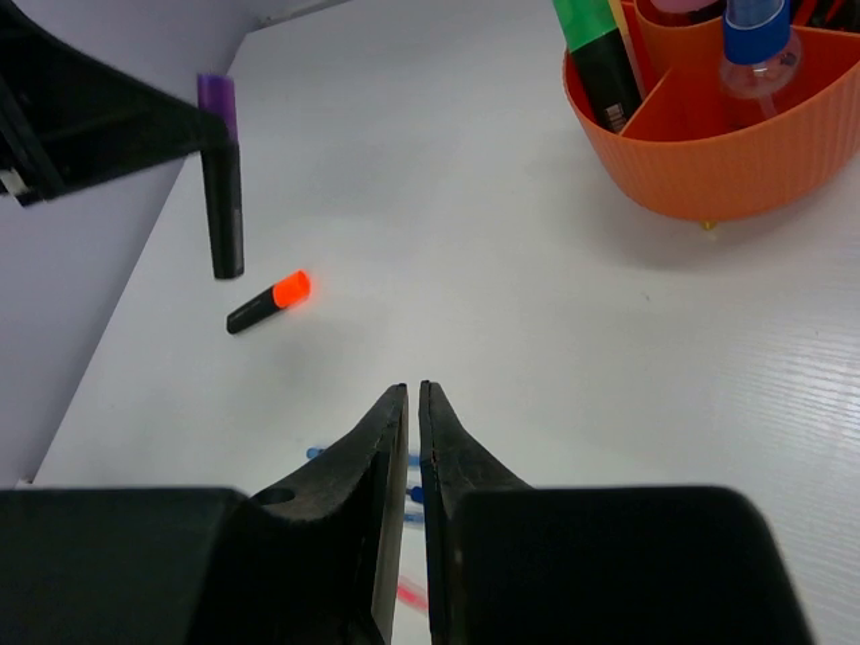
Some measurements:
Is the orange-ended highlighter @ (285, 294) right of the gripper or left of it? Confirmed: left.
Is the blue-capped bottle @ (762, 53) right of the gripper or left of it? Confirmed: right.
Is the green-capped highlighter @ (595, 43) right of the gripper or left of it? Confirmed: right.
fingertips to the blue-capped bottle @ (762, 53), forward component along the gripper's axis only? Around 13.9 cm forward.
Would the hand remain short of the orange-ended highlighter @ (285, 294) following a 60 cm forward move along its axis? No.
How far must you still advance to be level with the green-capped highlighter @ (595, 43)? Close to 20.7 cm.
